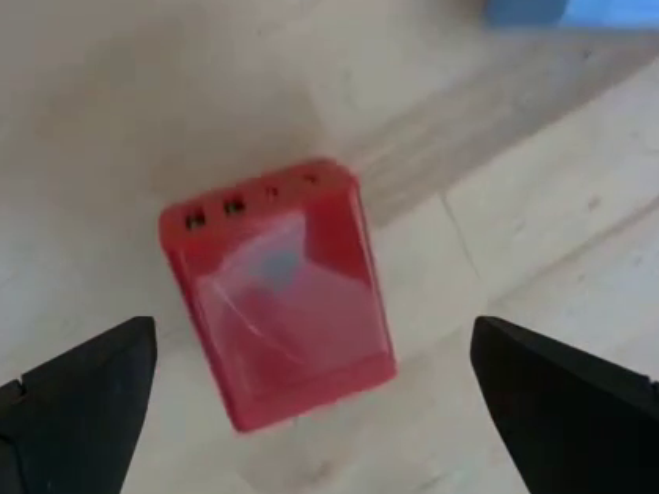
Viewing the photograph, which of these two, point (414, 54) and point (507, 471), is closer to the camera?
point (414, 54)

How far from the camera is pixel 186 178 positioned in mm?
123

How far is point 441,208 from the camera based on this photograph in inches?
5.94

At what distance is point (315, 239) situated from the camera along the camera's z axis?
108 millimetres

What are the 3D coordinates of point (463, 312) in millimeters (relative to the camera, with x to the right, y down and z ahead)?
(42, 21, 169)

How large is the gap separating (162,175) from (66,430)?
0.231 feet

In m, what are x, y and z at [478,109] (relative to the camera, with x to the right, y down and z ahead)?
(0.039, -0.037, 0.142)

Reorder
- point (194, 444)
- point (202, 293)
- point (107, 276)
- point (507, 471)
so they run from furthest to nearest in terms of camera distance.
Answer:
point (507, 471), point (194, 444), point (107, 276), point (202, 293)

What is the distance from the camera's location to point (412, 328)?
16.5cm

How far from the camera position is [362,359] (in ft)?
0.408

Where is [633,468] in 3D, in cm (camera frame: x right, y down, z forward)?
(3.9, 2.9, 7.1)

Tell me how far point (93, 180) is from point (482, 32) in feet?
0.339

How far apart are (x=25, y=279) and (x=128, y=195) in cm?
3.4

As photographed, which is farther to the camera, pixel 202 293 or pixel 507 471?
pixel 507 471

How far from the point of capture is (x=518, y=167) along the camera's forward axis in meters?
0.154

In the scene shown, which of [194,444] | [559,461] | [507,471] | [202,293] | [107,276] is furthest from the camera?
[507,471]

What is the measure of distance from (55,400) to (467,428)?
16.1 centimetres

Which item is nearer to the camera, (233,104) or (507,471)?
(233,104)

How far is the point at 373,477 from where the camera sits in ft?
0.612

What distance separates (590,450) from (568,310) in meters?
0.115

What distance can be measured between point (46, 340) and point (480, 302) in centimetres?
13.0

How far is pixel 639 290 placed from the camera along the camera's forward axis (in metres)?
0.191

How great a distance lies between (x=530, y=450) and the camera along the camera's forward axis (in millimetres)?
92
